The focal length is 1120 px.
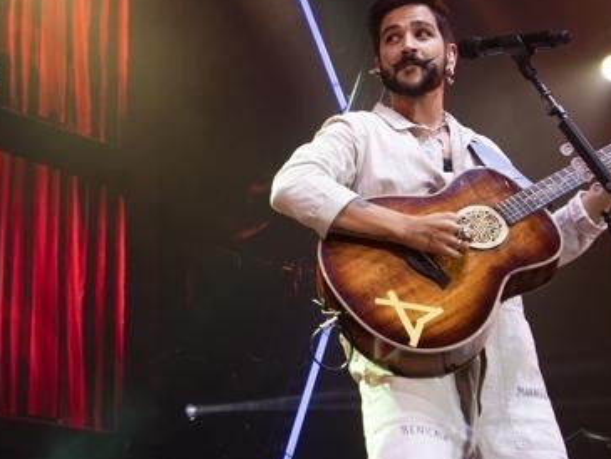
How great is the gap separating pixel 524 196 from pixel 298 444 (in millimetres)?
4945

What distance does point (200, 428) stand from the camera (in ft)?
23.1

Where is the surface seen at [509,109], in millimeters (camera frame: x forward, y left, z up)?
(7800, -1402, 823)

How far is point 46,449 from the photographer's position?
6.73 meters

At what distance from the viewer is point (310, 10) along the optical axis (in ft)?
24.3

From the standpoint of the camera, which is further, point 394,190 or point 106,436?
point 106,436

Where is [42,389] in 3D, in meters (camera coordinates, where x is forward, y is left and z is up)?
(6.74, 1.61, -0.98)

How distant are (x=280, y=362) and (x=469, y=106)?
220cm

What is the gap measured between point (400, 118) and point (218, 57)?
527 centimetres

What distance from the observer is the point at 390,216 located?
2.58 meters

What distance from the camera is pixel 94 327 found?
7.18 m

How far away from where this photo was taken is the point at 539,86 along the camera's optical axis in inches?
121

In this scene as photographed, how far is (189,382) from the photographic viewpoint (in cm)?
723

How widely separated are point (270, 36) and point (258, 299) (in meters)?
1.88

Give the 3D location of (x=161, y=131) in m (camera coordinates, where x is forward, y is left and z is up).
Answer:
(7.95, 1.03, 0.70)

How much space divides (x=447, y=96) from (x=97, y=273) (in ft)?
8.86

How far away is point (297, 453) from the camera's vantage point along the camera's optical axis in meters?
7.46

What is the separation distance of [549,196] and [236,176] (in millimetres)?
5327

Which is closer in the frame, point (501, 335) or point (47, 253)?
point (501, 335)

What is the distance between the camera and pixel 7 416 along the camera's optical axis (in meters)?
6.47
